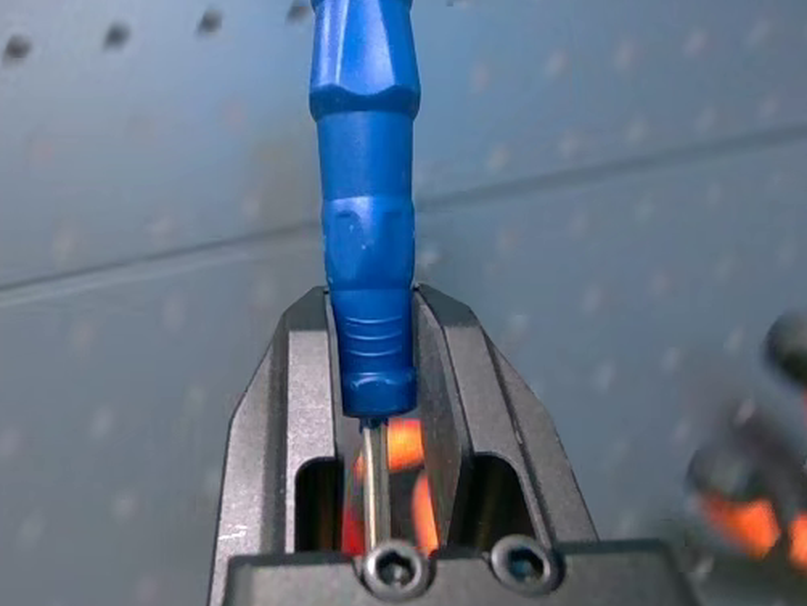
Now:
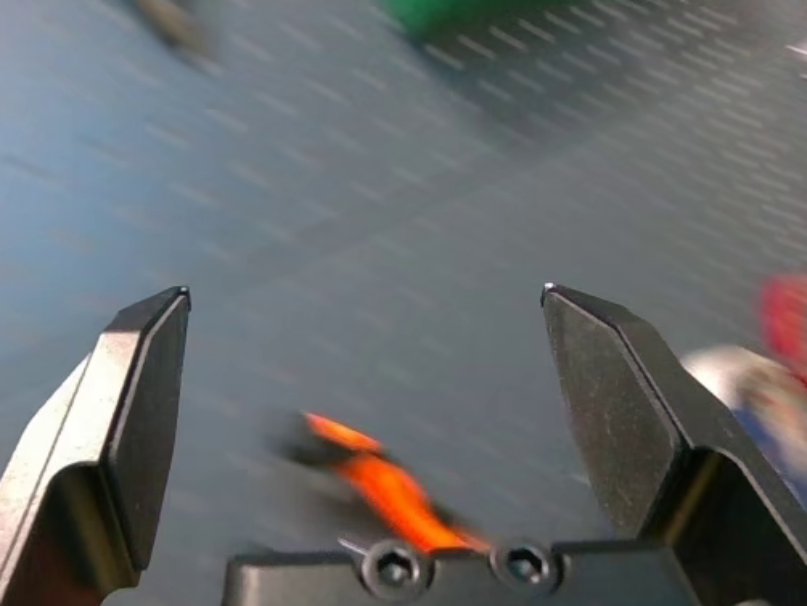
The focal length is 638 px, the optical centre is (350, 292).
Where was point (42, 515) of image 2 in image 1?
on the gripper
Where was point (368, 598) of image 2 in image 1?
on the gripper
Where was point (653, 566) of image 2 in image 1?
on the gripper
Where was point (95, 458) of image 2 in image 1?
on the gripper
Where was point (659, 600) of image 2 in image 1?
on the gripper
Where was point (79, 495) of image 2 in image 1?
on the gripper
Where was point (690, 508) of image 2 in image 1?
on the gripper
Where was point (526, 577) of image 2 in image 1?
on the gripper
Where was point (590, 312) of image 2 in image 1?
on the gripper
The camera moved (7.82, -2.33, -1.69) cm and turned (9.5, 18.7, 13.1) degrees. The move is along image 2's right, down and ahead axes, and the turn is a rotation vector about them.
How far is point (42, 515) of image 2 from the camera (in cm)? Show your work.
Match in image 1: it moves with the camera, so can't triangulate
Depth by eye ≈ 7.0 cm
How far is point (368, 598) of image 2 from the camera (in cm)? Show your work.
Match in image 1: it moves with the camera, so can't triangulate
Depth by eye ≈ 5.8 cm
